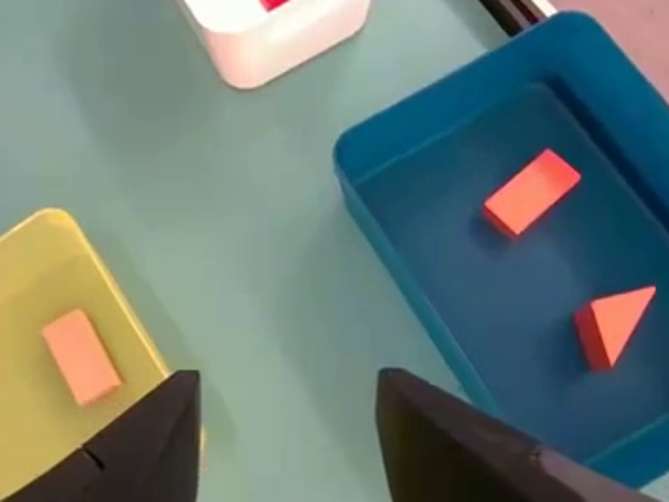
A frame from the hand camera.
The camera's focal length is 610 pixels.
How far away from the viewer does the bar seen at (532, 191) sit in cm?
approx. 41.0 centimetres
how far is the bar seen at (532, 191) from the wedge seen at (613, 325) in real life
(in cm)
approx. 10.2 centimetres
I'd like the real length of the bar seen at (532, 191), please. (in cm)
approx. 6.4 centimetres
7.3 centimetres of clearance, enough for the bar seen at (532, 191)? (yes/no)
yes
